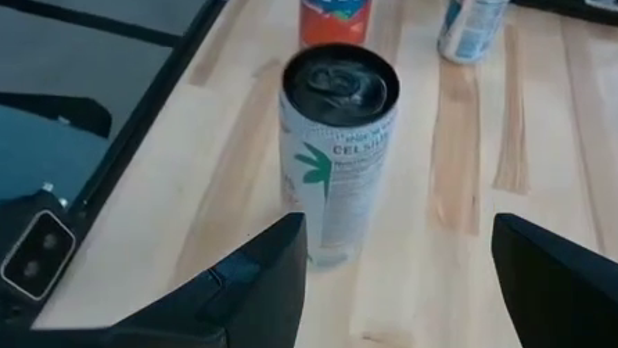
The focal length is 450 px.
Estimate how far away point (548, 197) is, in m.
0.378
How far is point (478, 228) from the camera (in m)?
0.352
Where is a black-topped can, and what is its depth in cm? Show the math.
Location: (338, 94)
Edge pixels: (281, 149), (382, 163)
Span in the image = sqrt((382 - 281)^2 + (163 - 149)^2) = 102 px
Physical span: about 5.0 cm
Distance = focal length * physical span / span in the image = 450 * 5.0 / 102 = 22.1 cm
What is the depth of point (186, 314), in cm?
6.1
